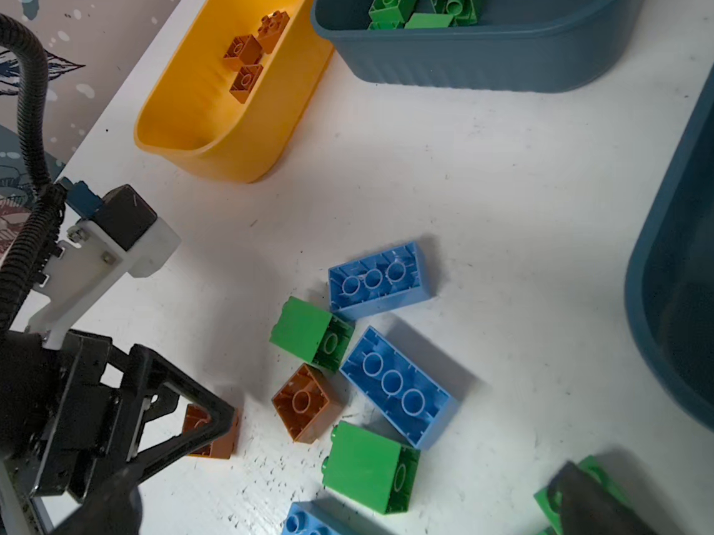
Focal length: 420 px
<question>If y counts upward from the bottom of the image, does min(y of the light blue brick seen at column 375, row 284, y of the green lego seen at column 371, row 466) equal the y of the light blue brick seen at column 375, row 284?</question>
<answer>no</answer>
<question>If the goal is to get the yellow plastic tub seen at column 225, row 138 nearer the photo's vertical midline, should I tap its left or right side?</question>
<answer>left</answer>
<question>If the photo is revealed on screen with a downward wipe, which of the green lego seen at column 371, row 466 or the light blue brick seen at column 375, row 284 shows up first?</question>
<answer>the light blue brick</answer>
